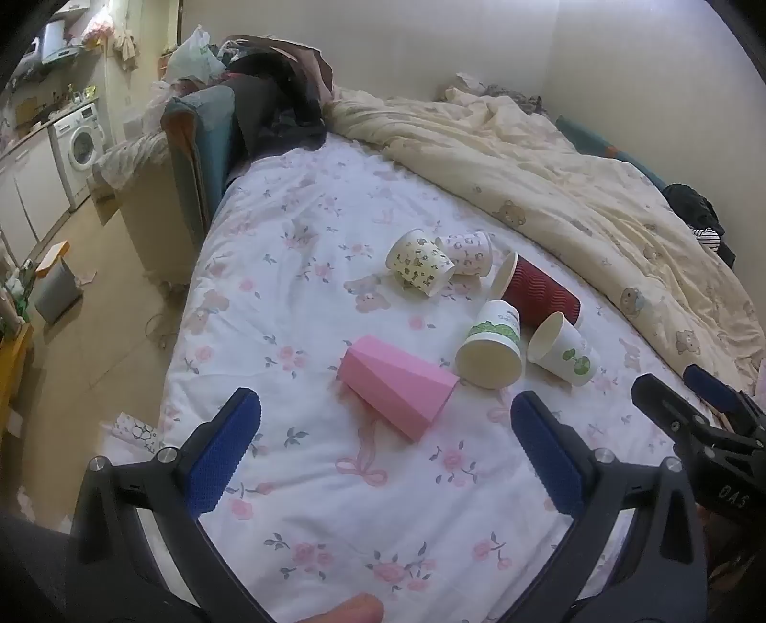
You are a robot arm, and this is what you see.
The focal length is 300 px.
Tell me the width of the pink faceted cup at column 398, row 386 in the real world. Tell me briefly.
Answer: Roughly 0.06 m.
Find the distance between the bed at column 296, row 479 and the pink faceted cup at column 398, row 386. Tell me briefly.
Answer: Close to 0.12 m.
